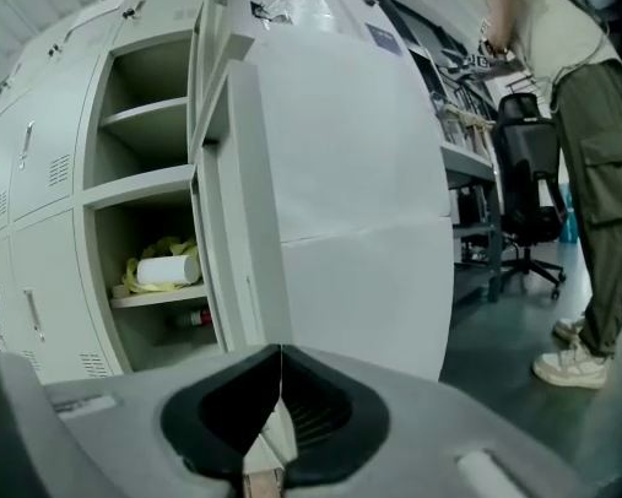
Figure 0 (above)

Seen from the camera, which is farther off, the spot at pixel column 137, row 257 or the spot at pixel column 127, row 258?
the spot at pixel column 137, row 257
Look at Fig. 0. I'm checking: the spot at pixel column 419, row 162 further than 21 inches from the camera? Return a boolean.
false
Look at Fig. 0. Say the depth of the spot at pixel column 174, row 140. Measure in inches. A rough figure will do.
17 inches
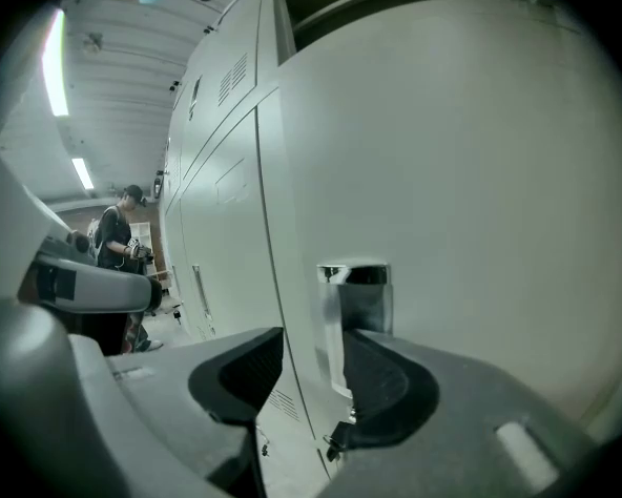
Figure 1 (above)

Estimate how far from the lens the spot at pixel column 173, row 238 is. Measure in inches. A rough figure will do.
14 inches
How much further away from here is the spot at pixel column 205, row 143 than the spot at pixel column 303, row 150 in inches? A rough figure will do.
3 inches
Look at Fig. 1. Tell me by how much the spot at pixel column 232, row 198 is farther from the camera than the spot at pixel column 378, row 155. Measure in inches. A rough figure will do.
3 inches
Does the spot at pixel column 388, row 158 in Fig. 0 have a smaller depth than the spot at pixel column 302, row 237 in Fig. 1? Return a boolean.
false
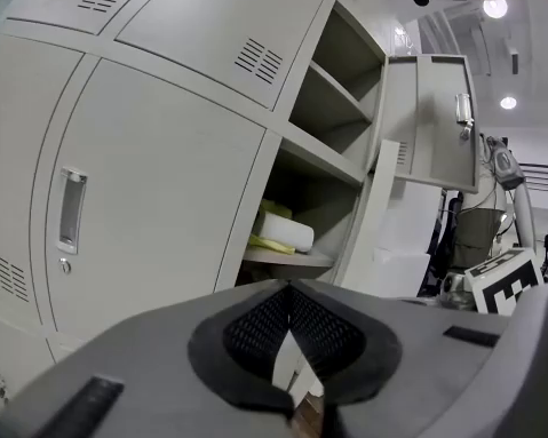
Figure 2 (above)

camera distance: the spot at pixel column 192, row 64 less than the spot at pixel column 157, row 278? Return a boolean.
true
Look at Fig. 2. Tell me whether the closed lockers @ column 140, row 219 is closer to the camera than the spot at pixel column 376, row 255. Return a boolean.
true
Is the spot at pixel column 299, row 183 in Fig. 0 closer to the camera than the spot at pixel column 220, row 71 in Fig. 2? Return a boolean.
false
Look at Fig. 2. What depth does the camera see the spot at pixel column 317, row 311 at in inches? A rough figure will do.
3 inches
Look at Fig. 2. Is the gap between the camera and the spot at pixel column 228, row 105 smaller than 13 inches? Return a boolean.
true
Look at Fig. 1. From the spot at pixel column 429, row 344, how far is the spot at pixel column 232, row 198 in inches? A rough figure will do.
8 inches
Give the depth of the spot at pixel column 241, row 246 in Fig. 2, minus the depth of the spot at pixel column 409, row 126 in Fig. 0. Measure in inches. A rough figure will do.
-4 inches
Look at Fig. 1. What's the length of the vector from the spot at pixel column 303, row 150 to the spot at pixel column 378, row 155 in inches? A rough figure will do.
2 inches
